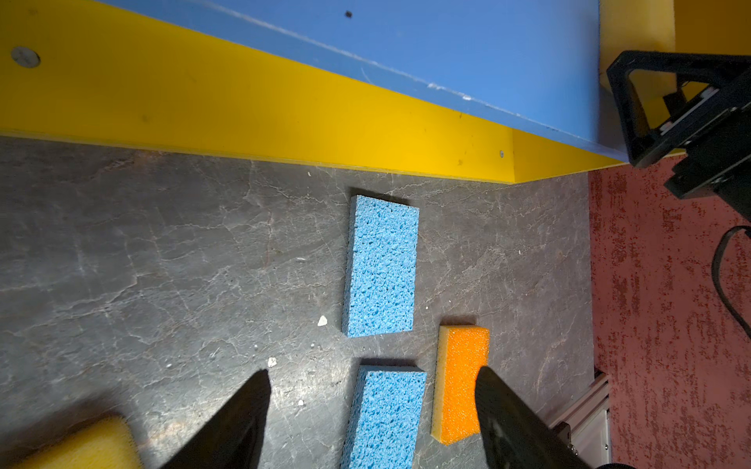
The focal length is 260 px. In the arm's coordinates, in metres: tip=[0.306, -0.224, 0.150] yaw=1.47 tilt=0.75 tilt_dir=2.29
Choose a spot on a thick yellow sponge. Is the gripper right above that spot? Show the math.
Thick yellow sponge: pixel (462, 341)
Where the gripper would land: (275, 309)
Offset right in the image ≈ 0.202 m
Offset up in the image ≈ -0.054 m
Image right, in the arm's axes = (cos(yaw), sin(yaw)) = (cos(1.47), sin(1.47)) = (0.101, 0.995)
Image up, in the arm's axes = (-sin(yaw), cos(yaw)) = (-0.995, 0.101)
Move = offset right · image right + offset up · image up = 0.202 · (0.101, 0.995) + (-0.054) · (-0.995, 0.101) = (0.074, 0.196) m
Goal = tip + move = (0.306, -0.224) + (0.074, 0.196) = (0.380, -0.028) m
Distance to move = √(0.074² + 0.196²) = 0.210 m
Lined up (within 0.02 m)? 0.210 ≥ 0.02, so no
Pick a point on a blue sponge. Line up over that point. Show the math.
Blue sponge: pixel (389, 389)
Where the gripper would land: (275, 309)
Offset right in the image ≈ 0.103 m
Offset up in the image ≈ -0.080 m
Image right, in the arm's axes = (cos(yaw), sin(yaw)) = (cos(1.47), sin(1.47)) = (0.101, 0.995)
Image up, in the arm's axes = (-sin(yaw), cos(yaw)) = (-0.995, 0.101)
Move = offset right · image right + offset up · image up = 0.103 · (0.101, 0.995) + (-0.080) · (-0.995, 0.101) = (0.090, 0.094) m
Goal = tip + move = (0.306, -0.224) + (0.090, 0.094) = (0.396, -0.130) m
Distance to move = √(0.090² + 0.094²) = 0.130 m
Lined up before moving (within 0.02 m)? 0.130 ≥ 0.02, so no
